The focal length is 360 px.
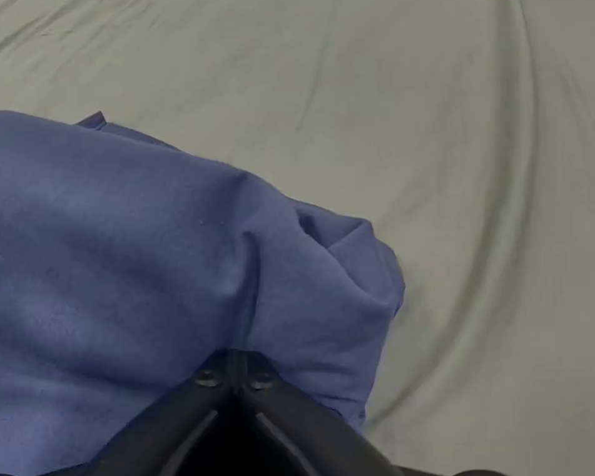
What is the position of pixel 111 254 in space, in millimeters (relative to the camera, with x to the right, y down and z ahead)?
(-55, 6, 95)

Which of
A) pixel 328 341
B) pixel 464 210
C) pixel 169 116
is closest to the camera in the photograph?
pixel 328 341

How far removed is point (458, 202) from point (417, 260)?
0.111ft

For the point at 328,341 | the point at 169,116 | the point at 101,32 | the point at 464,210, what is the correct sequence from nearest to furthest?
the point at 328,341, the point at 464,210, the point at 169,116, the point at 101,32

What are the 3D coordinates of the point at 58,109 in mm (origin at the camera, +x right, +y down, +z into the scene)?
(-138, -74, 166)

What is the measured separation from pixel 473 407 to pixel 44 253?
0.151 meters

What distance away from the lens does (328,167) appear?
14.8cm

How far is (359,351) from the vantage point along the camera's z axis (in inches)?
4.08

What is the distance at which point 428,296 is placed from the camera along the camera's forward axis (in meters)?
0.125

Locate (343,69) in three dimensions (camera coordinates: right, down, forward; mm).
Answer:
(27, -89, 176)

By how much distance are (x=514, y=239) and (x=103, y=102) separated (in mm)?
215

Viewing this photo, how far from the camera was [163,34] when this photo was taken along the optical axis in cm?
19.5

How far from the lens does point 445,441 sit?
0.337ft

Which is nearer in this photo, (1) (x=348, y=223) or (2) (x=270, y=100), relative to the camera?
(1) (x=348, y=223)

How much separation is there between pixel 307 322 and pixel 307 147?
82 mm

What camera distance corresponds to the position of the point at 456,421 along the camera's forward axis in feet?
0.347

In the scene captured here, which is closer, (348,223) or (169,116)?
(348,223)

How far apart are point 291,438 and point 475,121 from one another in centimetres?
16.3

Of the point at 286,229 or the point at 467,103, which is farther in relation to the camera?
the point at 467,103

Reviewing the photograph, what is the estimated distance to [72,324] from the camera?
9.1cm

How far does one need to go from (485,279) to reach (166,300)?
0.115 m

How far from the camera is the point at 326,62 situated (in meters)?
0.179

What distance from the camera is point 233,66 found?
17.7 centimetres
